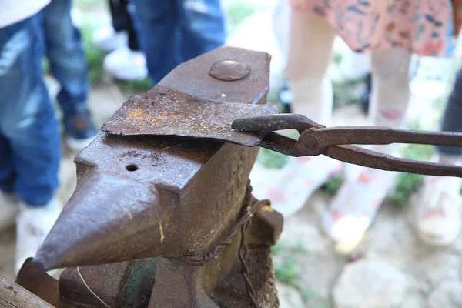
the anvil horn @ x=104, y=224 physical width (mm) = 80
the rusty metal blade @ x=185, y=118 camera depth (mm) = 751
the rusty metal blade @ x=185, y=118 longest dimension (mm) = 160
